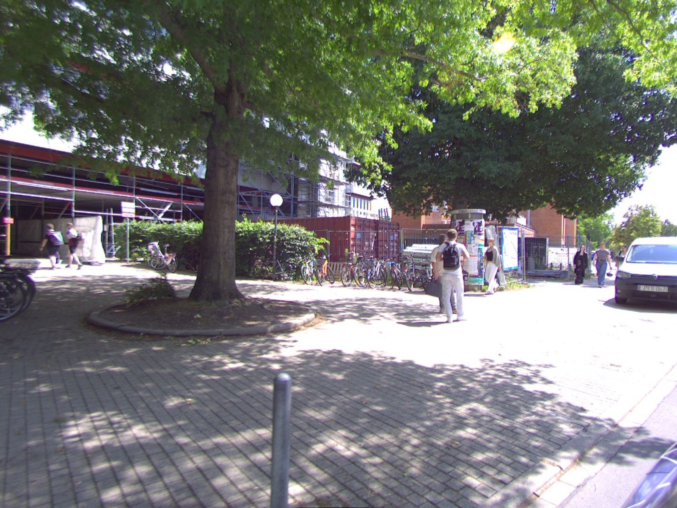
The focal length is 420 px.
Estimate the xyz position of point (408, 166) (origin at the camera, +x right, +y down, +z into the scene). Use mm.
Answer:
(4251, -5185, 25711)

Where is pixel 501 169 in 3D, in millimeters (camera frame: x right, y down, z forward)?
(8672, -4327, 22410)

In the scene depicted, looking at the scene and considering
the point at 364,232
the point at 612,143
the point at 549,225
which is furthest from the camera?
the point at 549,225

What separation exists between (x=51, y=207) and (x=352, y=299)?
1152 inches

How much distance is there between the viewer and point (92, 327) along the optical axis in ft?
20.5

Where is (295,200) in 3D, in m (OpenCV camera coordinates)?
(-3.40, -3.98, 32.77)

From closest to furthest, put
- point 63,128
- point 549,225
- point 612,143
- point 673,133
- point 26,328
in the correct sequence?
1. point 26,328
2. point 63,128
3. point 612,143
4. point 673,133
5. point 549,225

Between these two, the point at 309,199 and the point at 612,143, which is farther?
the point at 309,199

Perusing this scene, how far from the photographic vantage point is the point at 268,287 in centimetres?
1292

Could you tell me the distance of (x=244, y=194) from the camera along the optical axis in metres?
28.1

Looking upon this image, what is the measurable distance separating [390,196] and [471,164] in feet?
18.8

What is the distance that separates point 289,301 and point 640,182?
2702cm

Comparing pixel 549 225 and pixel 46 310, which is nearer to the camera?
pixel 46 310

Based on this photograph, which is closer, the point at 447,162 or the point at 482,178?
the point at 447,162

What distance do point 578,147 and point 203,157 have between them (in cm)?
2119

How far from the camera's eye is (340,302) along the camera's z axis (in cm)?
996

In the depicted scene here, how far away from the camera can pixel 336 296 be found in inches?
440

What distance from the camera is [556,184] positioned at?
26790 mm

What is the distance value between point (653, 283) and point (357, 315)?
7.66 metres

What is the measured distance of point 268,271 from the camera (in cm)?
1588

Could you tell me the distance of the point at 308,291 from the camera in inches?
489

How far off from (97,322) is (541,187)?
28039mm

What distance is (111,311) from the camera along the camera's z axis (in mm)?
7351
